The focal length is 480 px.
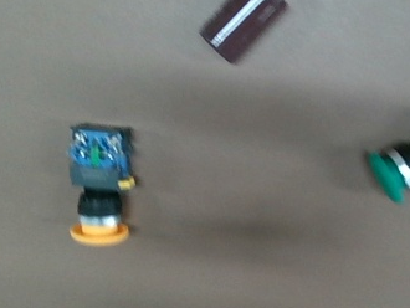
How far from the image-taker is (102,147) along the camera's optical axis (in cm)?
32.4

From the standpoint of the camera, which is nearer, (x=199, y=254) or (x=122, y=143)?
(x=122, y=143)

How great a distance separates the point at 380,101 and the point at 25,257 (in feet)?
0.937

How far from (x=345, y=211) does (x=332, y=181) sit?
2.5cm

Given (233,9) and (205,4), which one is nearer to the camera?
(233,9)

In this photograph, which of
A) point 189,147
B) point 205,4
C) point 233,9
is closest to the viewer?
point 233,9

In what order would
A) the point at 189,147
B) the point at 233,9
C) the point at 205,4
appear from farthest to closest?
the point at 189,147 > the point at 205,4 > the point at 233,9

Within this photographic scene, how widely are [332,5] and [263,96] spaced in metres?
0.074

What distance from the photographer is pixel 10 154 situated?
0.362 m

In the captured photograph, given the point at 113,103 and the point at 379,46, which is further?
the point at 113,103

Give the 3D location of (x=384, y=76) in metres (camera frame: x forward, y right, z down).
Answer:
(0.314, 0.121, -0.053)

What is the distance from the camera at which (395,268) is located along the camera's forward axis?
0.343m

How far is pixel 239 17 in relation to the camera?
0.295 meters

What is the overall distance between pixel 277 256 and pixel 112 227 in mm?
120

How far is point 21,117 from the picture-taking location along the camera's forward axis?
0.354 meters

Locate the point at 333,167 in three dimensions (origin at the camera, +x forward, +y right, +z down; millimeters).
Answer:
(332, 91, 9)

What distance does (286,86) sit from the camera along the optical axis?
1.065ft

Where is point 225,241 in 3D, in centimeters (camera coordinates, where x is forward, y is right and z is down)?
(35.5, 1.6, 6.5)

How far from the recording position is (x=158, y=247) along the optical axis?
1.192 feet

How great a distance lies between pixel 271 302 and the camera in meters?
0.361

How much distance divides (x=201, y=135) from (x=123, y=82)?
0.209ft

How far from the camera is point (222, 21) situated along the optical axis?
11.73 inches

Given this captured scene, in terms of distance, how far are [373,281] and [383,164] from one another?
98 mm
